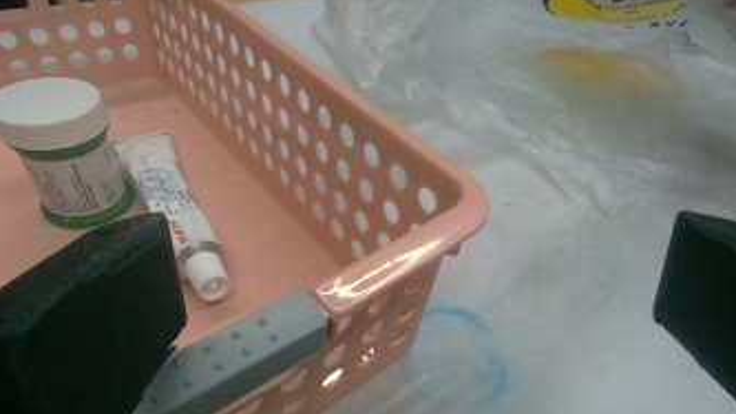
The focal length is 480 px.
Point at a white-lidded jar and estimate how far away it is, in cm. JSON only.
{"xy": [49, 116], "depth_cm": 18.9}
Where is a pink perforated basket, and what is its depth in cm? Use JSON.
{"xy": [341, 209], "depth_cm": 20.4}
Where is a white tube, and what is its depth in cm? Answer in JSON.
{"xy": [146, 151], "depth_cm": 24.8}
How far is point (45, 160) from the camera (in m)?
0.195
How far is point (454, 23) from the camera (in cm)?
45.1
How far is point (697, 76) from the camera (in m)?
0.436
